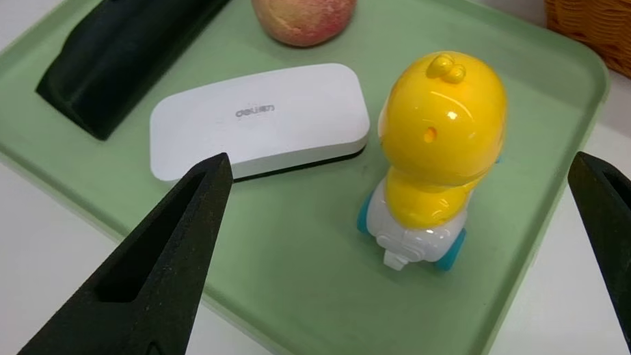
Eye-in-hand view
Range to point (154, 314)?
Point (154, 314) sits about 77 mm away.
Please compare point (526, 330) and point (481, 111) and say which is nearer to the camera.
Point (481, 111), it seems.
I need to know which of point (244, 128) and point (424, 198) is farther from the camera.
I'd go with point (244, 128).
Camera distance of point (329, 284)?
It's roughly 244 mm from the lens.
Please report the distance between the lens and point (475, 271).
Close to 236 mm.
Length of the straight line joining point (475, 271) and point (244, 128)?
It's about 153 mm.
